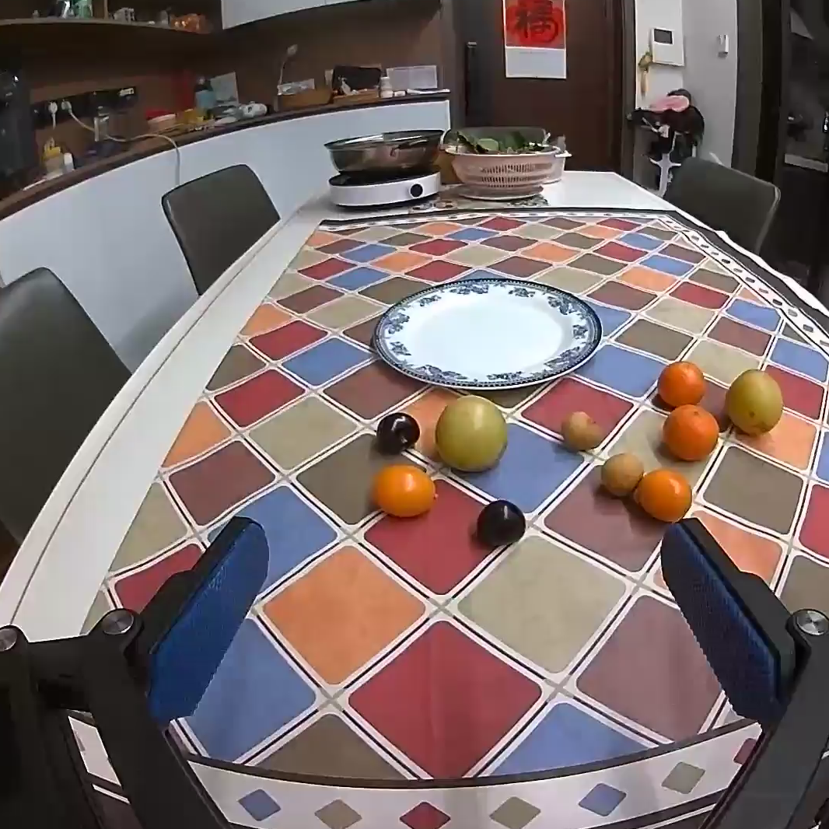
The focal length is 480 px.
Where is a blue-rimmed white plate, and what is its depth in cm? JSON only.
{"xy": [463, 333], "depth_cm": 47.4}
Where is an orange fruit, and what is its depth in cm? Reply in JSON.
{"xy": [402, 491], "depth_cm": 27.6}
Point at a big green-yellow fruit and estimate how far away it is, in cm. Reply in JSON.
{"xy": [471, 435], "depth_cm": 30.1}
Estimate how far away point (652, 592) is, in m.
0.231
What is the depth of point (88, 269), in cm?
85.6
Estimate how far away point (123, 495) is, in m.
0.299
